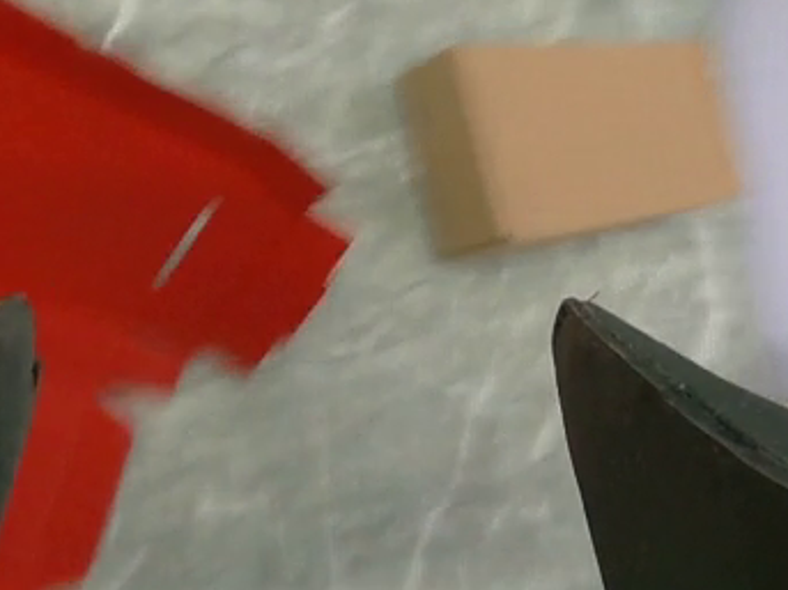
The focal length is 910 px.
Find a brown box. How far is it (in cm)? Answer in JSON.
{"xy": [545, 143], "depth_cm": 42.6}
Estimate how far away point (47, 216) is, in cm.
29.8
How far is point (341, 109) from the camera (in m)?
0.434
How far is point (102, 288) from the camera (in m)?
0.327
